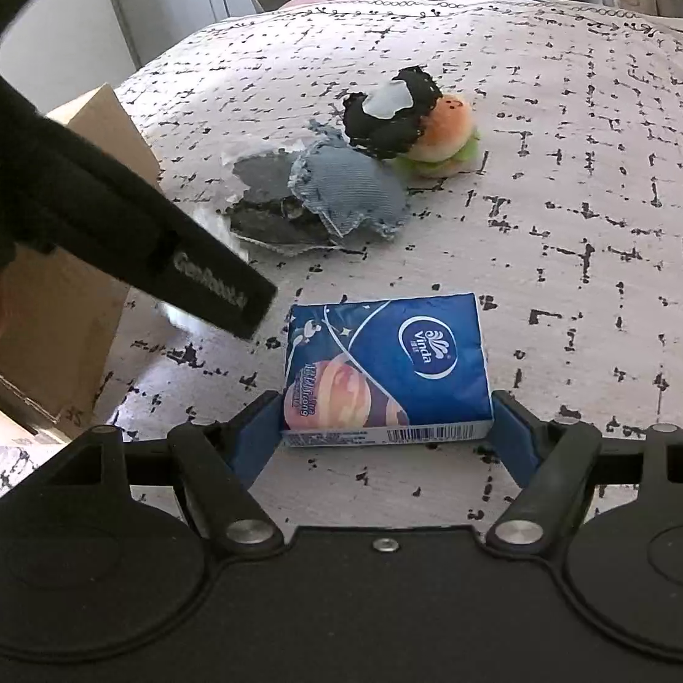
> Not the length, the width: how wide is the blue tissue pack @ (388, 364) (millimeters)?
62 millimeters
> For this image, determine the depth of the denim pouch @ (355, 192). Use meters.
0.206 meters
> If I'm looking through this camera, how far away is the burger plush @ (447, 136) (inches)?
8.9 inches
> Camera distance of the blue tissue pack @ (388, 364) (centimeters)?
13.9 centimeters
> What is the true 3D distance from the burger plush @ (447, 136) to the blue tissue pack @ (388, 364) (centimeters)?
13.7 centimeters
